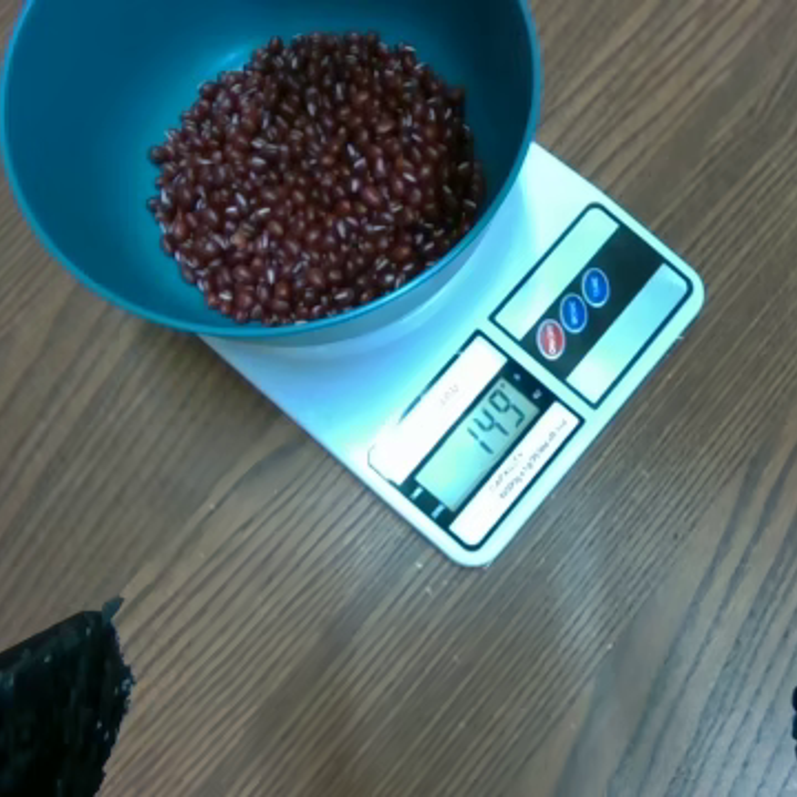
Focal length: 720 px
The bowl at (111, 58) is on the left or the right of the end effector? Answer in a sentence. The side of the gripper that the bowl at (111, 58) is on is the left.
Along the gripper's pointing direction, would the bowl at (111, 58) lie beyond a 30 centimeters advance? No
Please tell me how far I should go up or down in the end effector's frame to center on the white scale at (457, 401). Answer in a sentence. In the gripper's frame, the vertical correction needed to align with the white scale at (457, 401) is 2.0 inches down.
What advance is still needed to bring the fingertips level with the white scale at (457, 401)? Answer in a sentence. Ignoring sideways offset, the white scale at (457, 401) is ahead of the fingertips along the gripper's axis by 7.1 inches.
